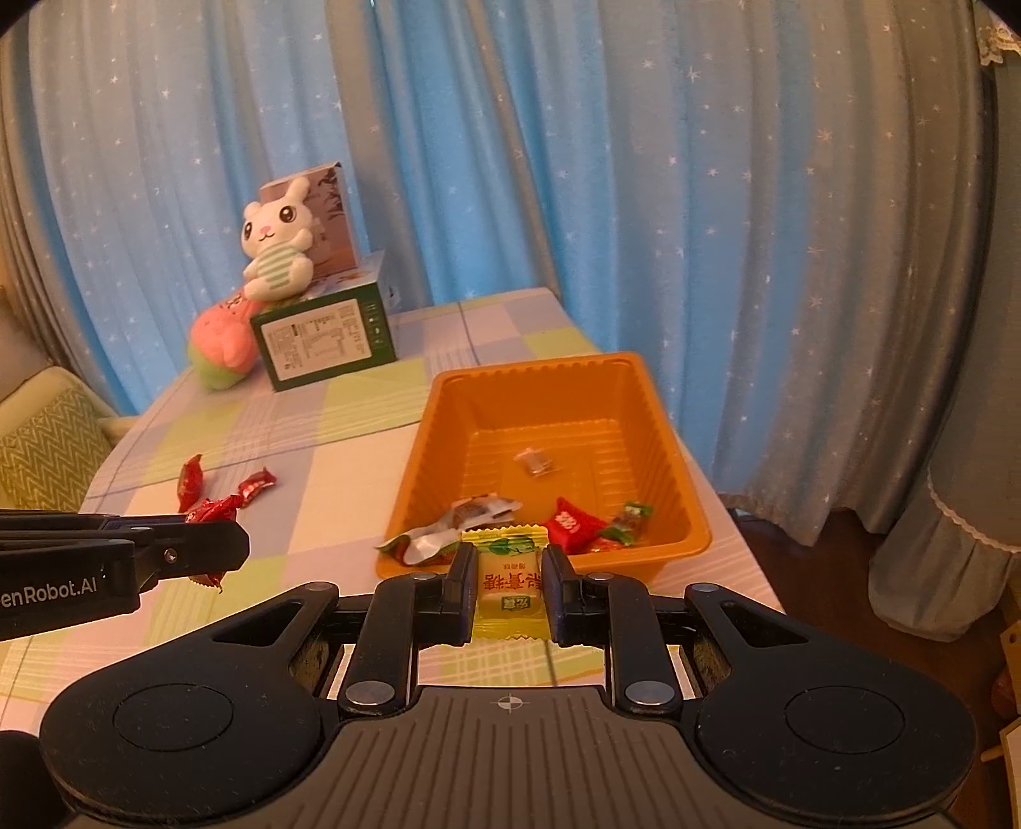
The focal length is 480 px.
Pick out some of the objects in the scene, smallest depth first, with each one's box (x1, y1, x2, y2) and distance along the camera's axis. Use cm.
- orange plastic bin: [387, 353, 711, 580]; 50.2 cm
- white rabbit plush toy: [241, 177, 313, 302]; 59.8 cm
- green cardboard box: [251, 251, 397, 391]; 64.9 cm
- pink plush toy: [188, 291, 265, 390]; 66.8 cm
- brown box: [259, 163, 362, 279]; 70.9 cm
- blue curtain: [31, 0, 980, 542]; 76.2 cm

